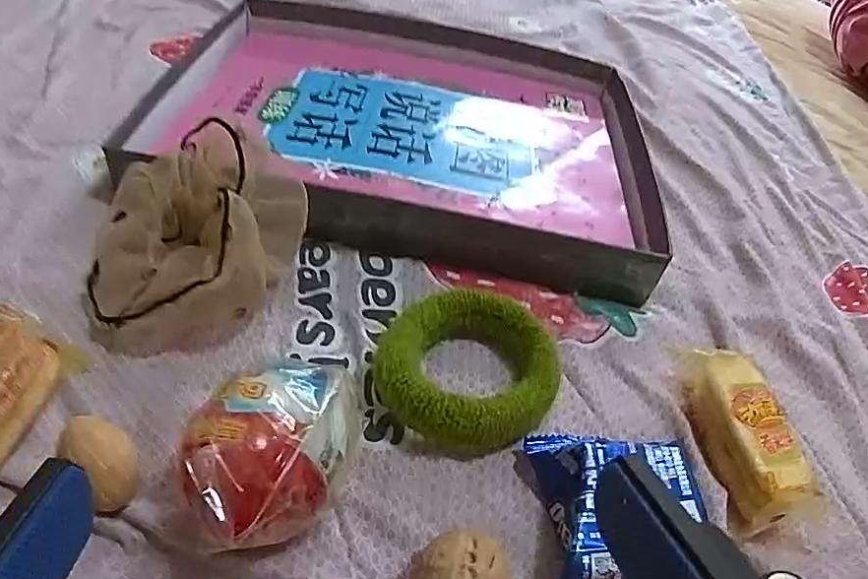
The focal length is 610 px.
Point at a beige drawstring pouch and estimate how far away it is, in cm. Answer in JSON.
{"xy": [182, 252], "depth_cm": 25.2}
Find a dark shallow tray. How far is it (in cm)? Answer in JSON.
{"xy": [480, 244], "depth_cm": 29.0}
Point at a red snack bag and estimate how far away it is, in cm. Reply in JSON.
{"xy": [271, 461], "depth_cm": 16.4}
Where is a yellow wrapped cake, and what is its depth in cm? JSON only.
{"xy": [747, 436], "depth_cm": 19.9}
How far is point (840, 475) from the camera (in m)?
0.21
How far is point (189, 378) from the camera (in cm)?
23.7
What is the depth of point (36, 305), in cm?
25.4
